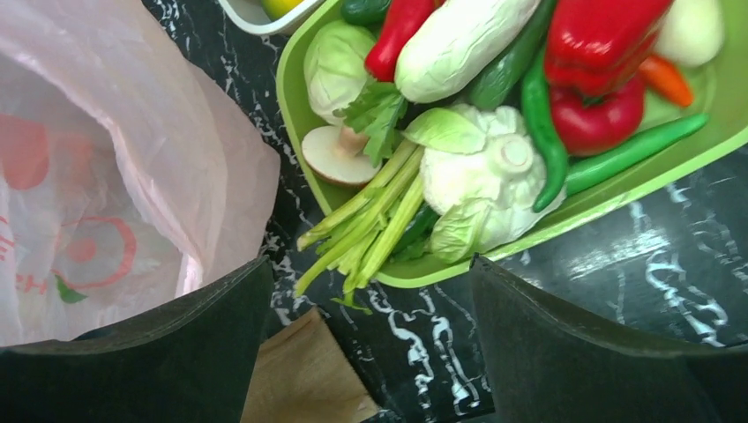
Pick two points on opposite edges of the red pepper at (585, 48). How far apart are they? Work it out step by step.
True size ≈ 7.0 cm
Opposite edges: (548, 48), (652, 48)
Apparent size = 652 − 548 = 104 px
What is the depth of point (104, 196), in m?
0.362
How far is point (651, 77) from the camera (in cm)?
30.7
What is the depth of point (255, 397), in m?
0.381
